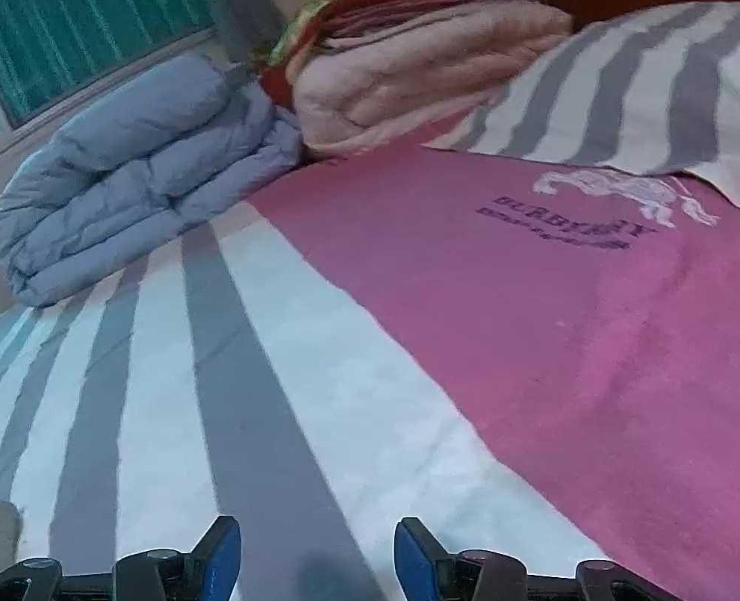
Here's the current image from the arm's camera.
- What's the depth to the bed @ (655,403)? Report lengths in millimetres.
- The distance between the lens and the bed @ (655,403) is 218 millimeters.
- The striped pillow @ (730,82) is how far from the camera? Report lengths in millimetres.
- The striped pillow @ (730,82) has a depth from the camera of 355 millimeters.
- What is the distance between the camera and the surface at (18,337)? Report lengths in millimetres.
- The z-distance from the camera to the surface at (18,337) is 791 millimeters.
